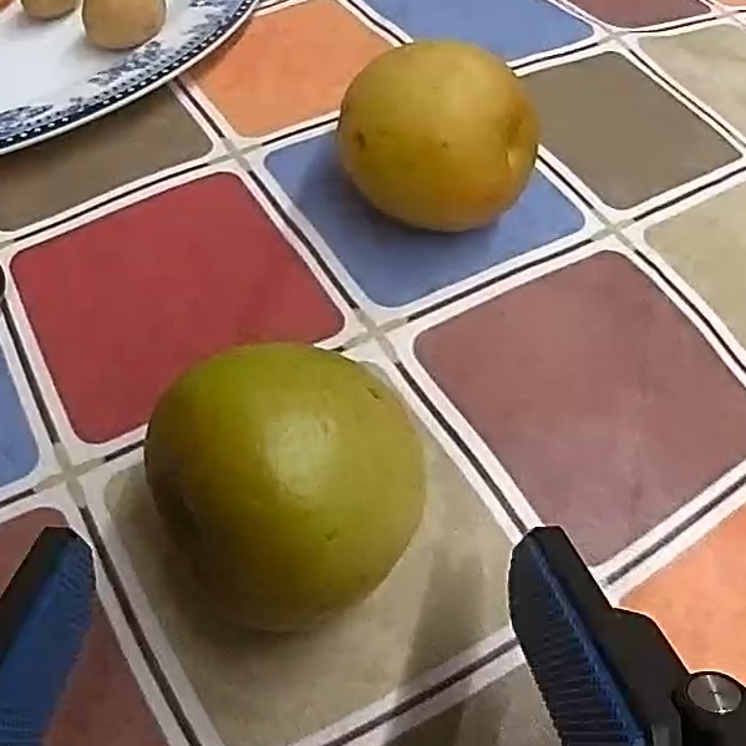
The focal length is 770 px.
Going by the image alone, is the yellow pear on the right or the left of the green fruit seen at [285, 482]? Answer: Right
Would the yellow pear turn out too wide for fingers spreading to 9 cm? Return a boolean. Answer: False
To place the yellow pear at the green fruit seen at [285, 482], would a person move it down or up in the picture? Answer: Down
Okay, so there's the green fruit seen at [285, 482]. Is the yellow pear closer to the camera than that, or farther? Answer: Farther
